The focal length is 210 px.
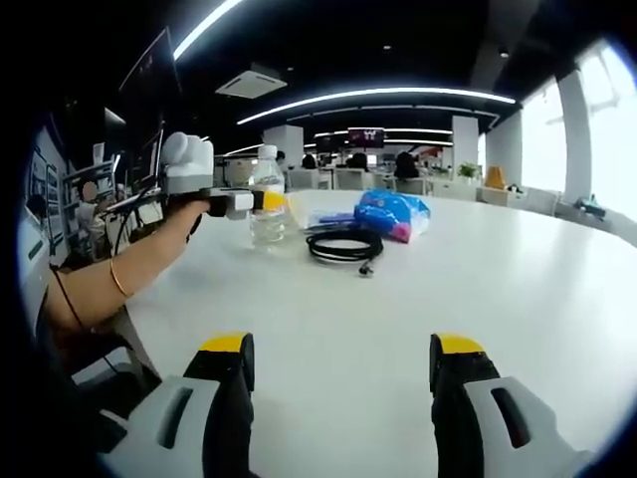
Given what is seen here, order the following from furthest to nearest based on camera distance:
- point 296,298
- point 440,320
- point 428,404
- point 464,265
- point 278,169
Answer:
point 278,169 → point 464,265 → point 296,298 → point 440,320 → point 428,404

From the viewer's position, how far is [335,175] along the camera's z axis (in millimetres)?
3183

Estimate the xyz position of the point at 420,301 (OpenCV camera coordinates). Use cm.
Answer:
(9.2, 6.6, 22.1)

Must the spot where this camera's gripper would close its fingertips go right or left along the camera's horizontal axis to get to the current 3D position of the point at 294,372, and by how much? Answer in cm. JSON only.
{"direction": "left", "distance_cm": 4.6}

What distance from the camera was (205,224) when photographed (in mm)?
595

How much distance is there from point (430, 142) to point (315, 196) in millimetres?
5625

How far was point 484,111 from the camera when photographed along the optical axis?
3.83 metres

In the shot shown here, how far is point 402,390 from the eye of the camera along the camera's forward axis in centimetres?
11.8

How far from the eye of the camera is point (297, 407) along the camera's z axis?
108 millimetres

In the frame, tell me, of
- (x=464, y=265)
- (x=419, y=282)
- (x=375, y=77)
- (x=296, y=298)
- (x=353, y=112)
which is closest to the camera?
(x=296, y=298)

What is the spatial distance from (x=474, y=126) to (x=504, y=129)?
1.10 m

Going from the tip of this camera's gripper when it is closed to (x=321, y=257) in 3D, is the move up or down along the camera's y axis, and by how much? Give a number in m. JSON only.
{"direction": "up", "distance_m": 0.033}

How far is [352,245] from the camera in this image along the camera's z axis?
0.39 m

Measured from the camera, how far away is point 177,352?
13.5 cm

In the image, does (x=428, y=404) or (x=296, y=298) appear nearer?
(x=428, y=404)

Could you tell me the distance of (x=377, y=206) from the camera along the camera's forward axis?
0.43 m

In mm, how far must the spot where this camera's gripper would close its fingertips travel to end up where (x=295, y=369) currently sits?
64

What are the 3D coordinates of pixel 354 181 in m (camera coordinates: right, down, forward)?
(0.231, -0.909, 3.058)

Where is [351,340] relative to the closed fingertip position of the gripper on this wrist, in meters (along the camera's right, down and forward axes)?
(0.000, 0.030, 0.045)

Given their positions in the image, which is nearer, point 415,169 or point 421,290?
point 421,290

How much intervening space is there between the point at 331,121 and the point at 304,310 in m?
6.62

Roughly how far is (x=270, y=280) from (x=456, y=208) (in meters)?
0.77

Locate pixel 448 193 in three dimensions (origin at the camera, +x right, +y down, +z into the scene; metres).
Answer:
(1.803, -0.813, 3.109)

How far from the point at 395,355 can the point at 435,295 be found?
0.351ft

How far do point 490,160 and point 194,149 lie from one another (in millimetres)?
6509

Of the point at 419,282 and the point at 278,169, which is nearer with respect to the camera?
the point at 419,282

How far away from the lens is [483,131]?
452.1cm
